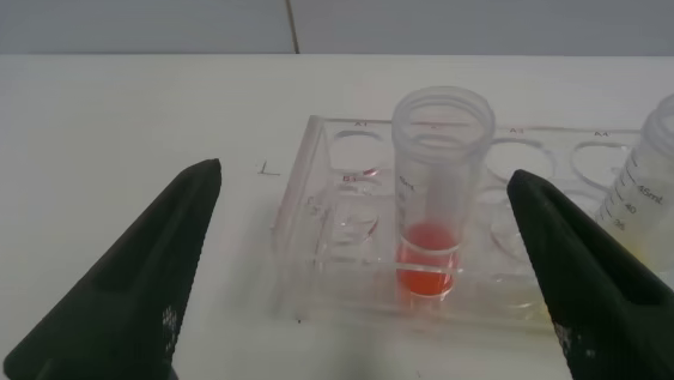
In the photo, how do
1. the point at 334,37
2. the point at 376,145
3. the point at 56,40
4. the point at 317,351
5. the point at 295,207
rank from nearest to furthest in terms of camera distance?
the point at 317,351, the point at 295,207, the point at 376,145, the point at 334,37, the point at 56,40

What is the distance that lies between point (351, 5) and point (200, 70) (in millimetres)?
162

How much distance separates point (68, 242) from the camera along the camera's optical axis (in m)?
0.267

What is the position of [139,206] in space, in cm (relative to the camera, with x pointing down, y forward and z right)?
(1.2, 28.2, -14.5)

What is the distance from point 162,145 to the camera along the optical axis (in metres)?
0.324

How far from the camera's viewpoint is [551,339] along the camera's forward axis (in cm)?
19.7

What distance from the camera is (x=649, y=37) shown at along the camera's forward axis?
31.8cm

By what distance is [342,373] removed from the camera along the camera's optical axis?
0.195m

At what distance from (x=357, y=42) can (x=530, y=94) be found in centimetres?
15.8

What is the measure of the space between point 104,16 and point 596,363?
468 millimetres

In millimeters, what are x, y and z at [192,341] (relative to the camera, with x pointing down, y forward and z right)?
(84, 213, -81)

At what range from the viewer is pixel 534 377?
0.187 metres

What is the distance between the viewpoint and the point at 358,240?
0.799 ft

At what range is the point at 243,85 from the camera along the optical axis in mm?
365

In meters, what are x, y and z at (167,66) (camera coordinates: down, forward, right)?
(-0.128, 0.401, -0.176)

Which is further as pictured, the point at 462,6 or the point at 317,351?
the point at 462,6

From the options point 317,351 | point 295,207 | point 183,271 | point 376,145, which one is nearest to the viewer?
point 183,271

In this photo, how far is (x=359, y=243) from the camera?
0.241 metres

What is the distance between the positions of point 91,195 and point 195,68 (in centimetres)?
16.6

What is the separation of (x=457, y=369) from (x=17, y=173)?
368 mm

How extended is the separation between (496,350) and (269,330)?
119 mm

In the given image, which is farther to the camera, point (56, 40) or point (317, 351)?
point (56, 40)

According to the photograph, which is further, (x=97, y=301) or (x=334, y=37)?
(x=334, y=37)
